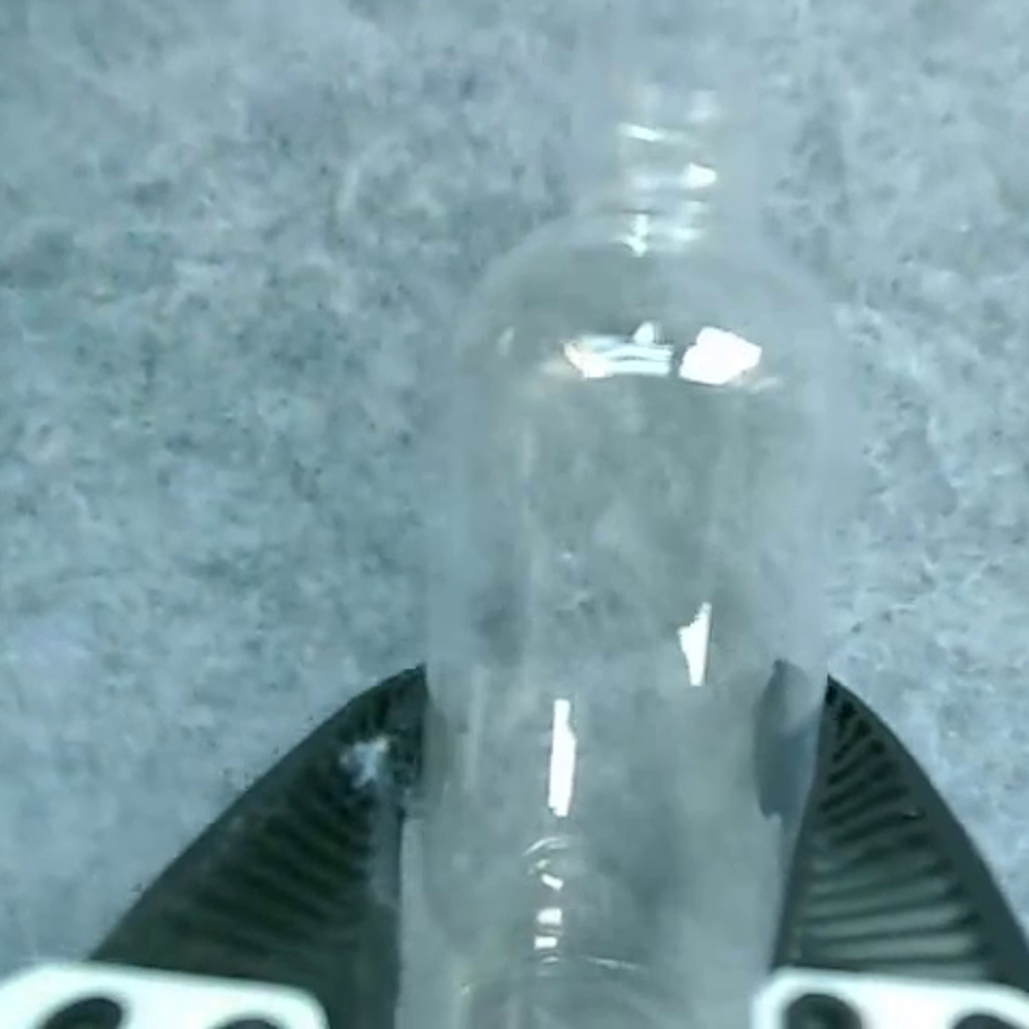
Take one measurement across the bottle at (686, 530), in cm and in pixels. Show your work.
Real span ~ 4.8 cm
Opposite edges: (435, 515), (827, 539)
Span in the image = sqrt((827 - 435)**2 + (539 - 515)**2) = 393 px
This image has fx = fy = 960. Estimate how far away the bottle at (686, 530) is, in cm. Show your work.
Distance from the camera = focal length * real span / span in the image = 960 * 4.8 / 393 = 11.7 cm
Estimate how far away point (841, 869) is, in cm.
8.9
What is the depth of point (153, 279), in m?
0.11
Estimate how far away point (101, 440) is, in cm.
11.5
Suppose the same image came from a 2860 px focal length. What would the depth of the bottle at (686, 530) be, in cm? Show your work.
Distance from the camera = focal length * real span / span in the image = 2860 * 4.8 / 393 = 34.9 cm
